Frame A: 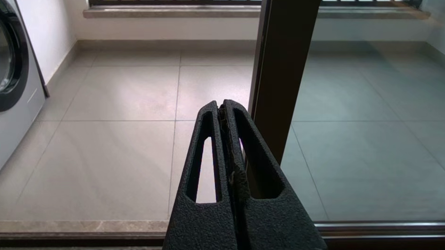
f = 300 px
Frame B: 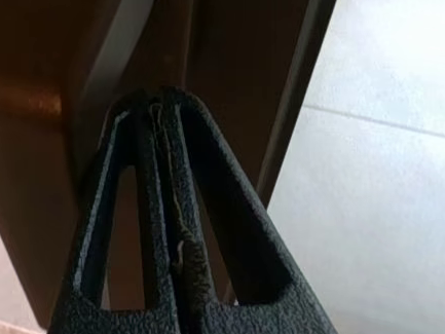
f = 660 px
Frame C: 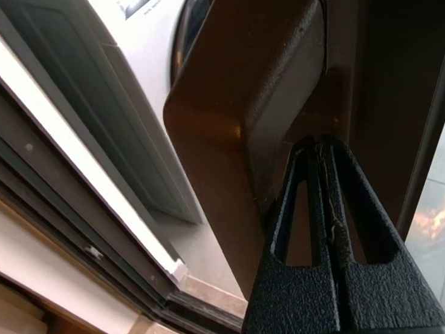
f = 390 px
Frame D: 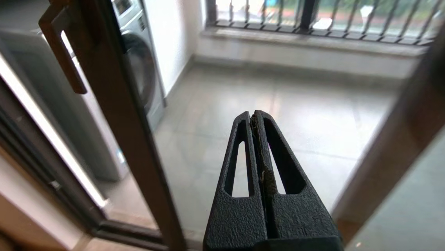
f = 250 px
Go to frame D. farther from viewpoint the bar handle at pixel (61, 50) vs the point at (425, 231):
The point at (425, 231).
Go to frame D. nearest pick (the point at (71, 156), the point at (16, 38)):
The point at (16, 38).
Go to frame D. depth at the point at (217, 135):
1.62 meters.
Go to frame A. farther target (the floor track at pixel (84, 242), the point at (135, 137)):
The point at (135, 137).
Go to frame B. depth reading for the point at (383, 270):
1.21 meters.
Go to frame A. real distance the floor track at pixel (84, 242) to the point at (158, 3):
1.54 meters.
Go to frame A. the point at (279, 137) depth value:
0.67 meters.
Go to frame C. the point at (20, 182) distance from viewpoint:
0.65 meters.
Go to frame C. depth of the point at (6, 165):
0.62 meters.
